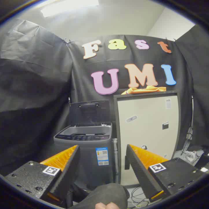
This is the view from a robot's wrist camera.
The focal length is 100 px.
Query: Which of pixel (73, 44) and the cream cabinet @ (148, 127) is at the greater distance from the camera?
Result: The more distant is pixel (73, 44).
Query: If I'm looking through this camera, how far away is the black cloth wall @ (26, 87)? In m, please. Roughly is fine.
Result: Somewhere near 0.43 m.
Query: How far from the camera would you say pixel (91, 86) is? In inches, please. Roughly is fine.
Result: I'd estimate 40 in.
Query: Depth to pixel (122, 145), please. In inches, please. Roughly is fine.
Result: Somewhere near 17 in.
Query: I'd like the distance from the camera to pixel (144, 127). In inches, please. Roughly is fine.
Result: The depth is 17 in.
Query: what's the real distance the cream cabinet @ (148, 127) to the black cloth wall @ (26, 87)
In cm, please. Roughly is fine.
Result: 75 cm
